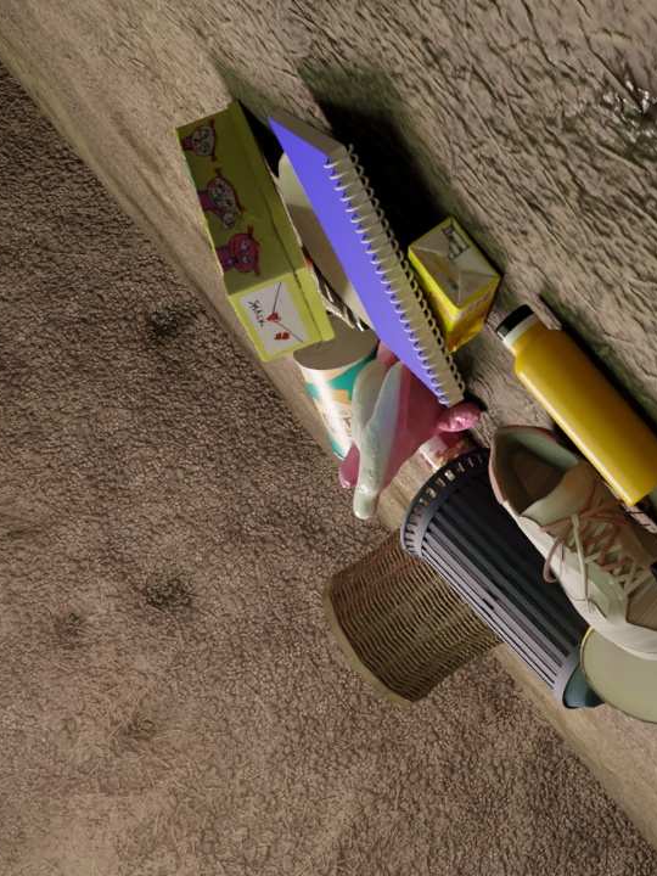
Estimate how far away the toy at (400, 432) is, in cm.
108.9
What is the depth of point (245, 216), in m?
1.018
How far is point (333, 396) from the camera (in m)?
1.212
